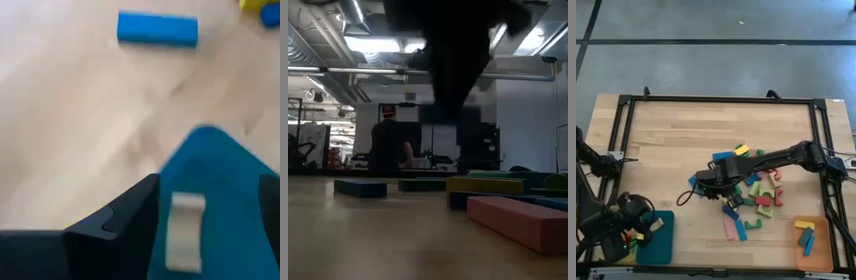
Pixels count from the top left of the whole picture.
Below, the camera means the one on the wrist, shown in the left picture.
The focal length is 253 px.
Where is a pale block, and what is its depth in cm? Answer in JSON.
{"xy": [184, 229], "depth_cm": 22.1}
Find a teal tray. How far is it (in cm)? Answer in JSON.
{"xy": [240, 179], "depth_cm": 25.8}
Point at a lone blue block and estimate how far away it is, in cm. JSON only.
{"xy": [158, 29], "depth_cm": 28.2}
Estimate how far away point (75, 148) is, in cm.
25.3
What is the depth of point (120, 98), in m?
0.27
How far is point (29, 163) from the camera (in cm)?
24.5
